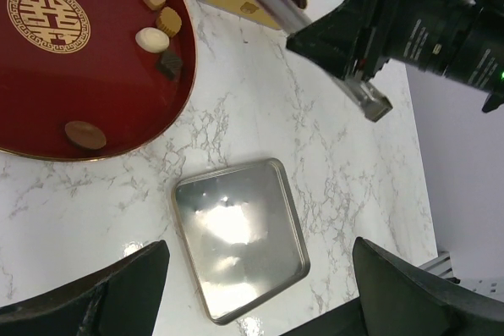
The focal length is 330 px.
**What sign is the red dish near (x=66, y=61)'s horizontal offset from centre if rightward counts as positive, negative or positive?
A. negative
B. positive**
A.

**Suppose a robot drags the brown round near (x=81, y=133) a little to the left. Relative to the image, is that toward the centre or away from the centre?
A. toward the centre
B. away from the centre**
B.

**If a left-to-right scan line sweeps across the photo, does it pass the gripper after or before the brown round near (x=81, y=133)?
A. after
B. before**
A.

